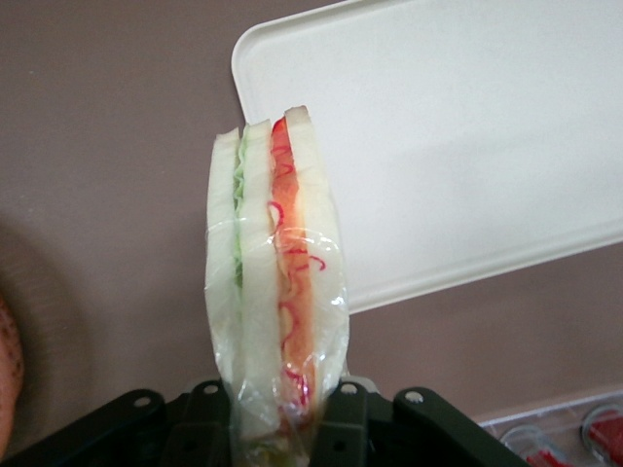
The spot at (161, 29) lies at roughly 32.9 cm from the camera.
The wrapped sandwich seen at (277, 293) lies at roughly 12.7 cm from the camera.
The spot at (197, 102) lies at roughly 33.7 cm from the camera.
